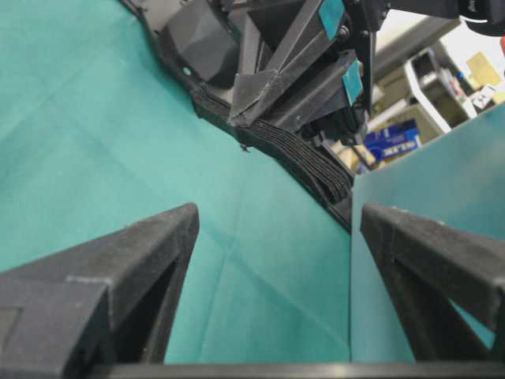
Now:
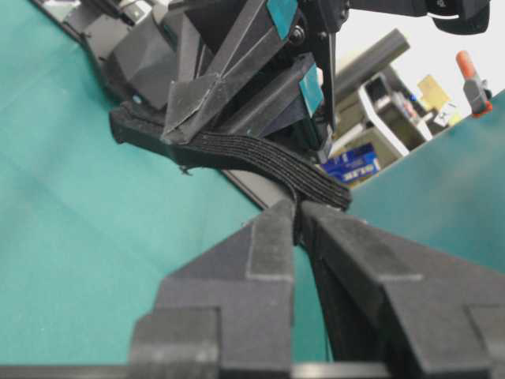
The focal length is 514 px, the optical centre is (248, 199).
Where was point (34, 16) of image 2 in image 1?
out of view
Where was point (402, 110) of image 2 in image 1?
[448, 88]
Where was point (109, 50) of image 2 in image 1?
[163, 24]
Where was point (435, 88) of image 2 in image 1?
[486, 67]
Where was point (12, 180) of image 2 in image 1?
[78, 141]
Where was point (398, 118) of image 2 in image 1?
[443, 96]
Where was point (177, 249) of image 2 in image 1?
[218, 212]
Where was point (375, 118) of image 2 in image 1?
[419, 94]
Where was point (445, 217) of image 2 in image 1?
[474, 197]
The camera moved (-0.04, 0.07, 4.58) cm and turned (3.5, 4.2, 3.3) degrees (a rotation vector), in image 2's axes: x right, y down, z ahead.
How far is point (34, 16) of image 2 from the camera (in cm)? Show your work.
In image 1: out of view, so can't triangulate
Depth ≈ 60.7 cm
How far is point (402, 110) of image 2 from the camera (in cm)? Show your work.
In image 1: (448, 88)
Lens distortion: small
Without the rotation = (448, 88) rotated by (-3.5, -4.2, -3.3) degrees = (398, 113)
Shift in x = 398 - 402 = -4 px, too small to triangulate
Depth ≈ 206.5 cm
